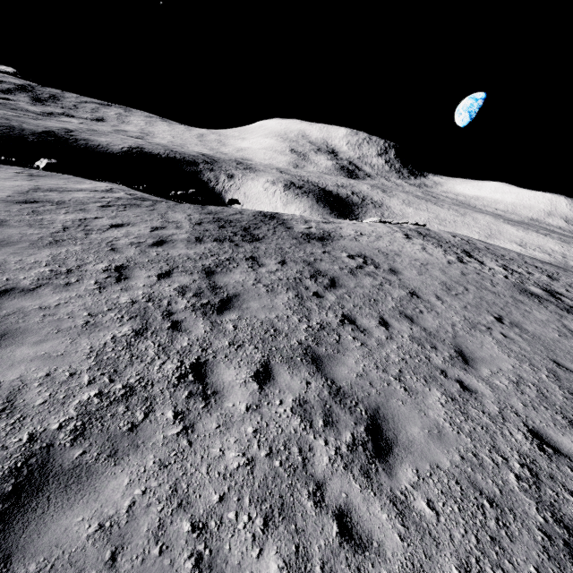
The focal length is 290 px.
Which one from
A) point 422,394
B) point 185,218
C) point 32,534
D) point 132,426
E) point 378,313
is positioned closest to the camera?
point 32,534

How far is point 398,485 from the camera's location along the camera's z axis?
3477mm

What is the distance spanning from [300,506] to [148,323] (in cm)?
395

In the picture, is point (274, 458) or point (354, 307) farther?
point (354, 307)

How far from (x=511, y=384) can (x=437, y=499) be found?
4142 mm

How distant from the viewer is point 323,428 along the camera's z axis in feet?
13.3

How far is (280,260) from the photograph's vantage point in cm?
1026

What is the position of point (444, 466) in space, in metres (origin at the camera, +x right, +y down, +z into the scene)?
(2.14, 2.43, 3.87)

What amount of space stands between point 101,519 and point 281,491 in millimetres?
1705

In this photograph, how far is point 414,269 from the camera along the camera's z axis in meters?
13.3

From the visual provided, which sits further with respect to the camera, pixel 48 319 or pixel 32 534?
pixel 48 319

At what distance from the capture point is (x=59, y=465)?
2863mm

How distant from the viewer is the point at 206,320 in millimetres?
5852

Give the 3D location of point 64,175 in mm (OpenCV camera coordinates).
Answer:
(-12267, -6097, 15797)

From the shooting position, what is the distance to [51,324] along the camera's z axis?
4746 millimetres

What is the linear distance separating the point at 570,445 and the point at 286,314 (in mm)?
5566

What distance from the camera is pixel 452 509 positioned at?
3.33m

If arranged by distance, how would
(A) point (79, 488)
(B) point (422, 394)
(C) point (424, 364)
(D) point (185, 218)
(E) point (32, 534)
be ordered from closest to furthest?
(E) point (32, 534) → (A) point (79, 488) → (B) point (422, 394) → (C) point (424, 364) → (D) point (185, 218)

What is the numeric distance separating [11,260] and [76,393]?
4.60m

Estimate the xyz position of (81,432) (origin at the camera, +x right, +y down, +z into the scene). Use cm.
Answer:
(-230, 164, 322)

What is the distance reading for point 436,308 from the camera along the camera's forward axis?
30.9 ft

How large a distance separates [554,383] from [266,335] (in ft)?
22.1

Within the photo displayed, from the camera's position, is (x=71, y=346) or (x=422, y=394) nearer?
(x=71, y=346)
